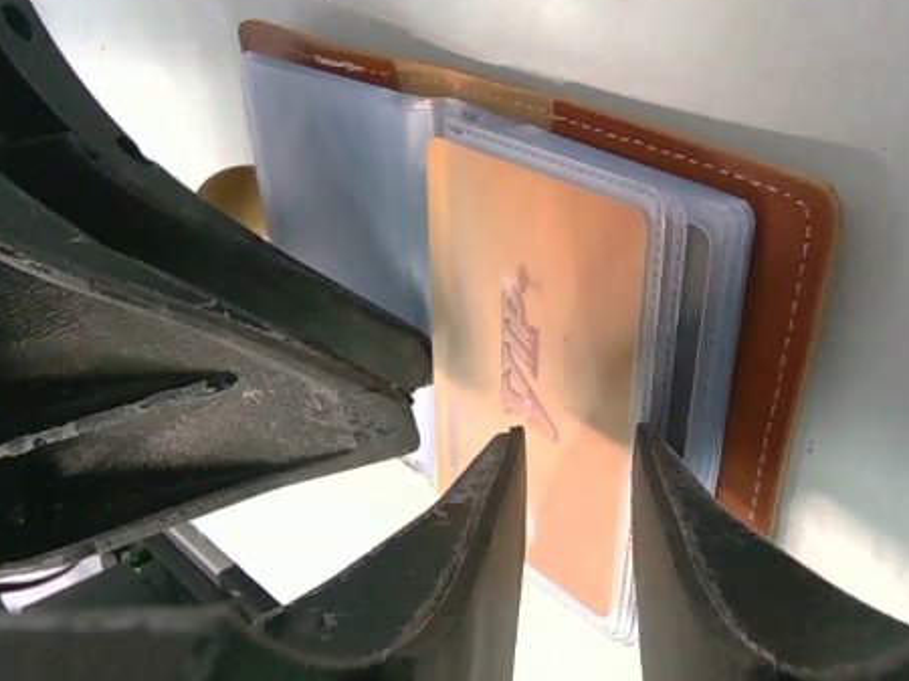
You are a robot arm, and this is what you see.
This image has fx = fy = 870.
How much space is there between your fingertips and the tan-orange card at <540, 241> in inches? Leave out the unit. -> 1.5
